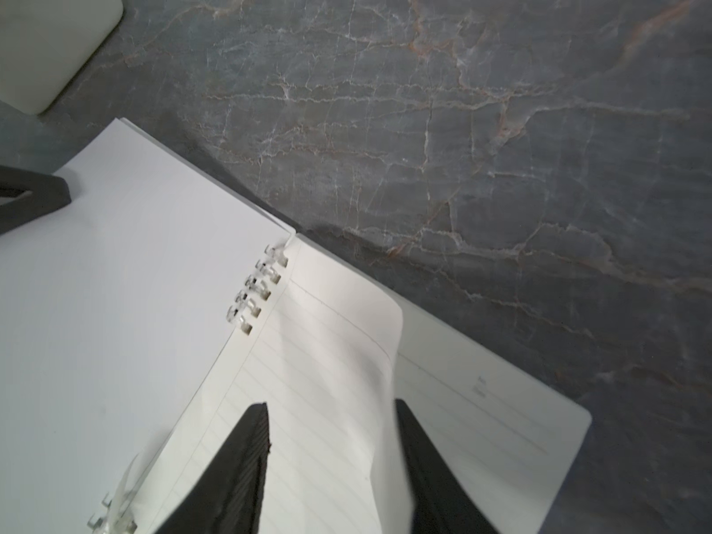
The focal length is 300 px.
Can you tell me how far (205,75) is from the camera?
23.0 centimetres

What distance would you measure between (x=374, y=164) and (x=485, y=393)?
12.3 cm

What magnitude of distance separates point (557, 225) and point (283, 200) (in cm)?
14.4

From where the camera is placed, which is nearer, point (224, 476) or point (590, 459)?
point (224, 476)

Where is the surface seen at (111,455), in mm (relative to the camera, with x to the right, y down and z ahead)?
(-121, 87, 138)

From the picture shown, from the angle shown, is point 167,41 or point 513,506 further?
point 167,41

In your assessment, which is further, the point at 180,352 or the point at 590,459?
the point at 180,352

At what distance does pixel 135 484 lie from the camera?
137mm

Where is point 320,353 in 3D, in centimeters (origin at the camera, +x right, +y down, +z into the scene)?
(-1.9, 4.0, 14.9)

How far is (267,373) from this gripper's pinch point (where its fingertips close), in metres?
0.06

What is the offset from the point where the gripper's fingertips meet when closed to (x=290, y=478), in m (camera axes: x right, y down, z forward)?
(-0.022, 0.044, 0.044)

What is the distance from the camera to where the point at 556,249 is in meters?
0.15

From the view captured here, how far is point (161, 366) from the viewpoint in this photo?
0.15m

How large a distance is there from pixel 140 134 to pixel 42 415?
160mm

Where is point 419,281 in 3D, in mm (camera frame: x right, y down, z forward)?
(31, 7, 156)

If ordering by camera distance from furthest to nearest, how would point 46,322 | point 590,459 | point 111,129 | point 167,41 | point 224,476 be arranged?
point 167,41 > point 111,129 > point 46,322 > point 590,459 > point 224,476

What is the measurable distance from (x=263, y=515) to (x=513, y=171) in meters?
0.20

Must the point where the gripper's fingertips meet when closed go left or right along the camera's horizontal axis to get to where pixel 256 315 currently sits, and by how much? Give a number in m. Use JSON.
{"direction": "left", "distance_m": 0.043}

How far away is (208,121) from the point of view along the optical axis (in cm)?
21.5

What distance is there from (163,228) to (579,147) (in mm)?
225

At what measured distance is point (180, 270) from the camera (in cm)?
16.0

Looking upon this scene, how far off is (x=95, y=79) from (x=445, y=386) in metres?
0.39

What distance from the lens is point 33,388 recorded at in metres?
0.14

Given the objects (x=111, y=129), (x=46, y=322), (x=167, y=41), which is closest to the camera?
(x=46, y=322)

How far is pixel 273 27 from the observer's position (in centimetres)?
22.5

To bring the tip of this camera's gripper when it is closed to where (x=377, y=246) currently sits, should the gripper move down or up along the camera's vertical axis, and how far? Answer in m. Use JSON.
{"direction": "up", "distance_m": 0.059}

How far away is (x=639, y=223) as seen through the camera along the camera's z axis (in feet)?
0.47
